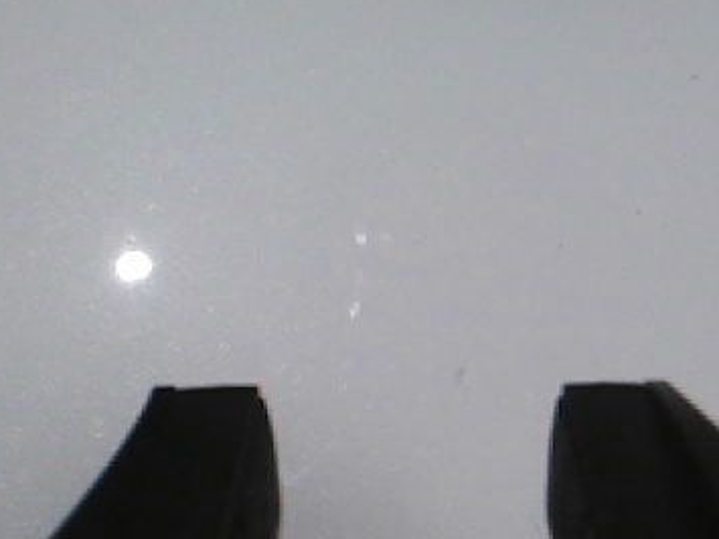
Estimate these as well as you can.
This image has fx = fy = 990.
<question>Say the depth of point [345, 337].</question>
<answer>about 35.9 cm</answer>
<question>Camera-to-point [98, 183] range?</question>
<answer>about 39.1 cm</answer>
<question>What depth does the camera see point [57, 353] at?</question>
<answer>about 35.2 cm</answer>
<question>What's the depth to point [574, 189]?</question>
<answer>about 39.8 cm</answer>
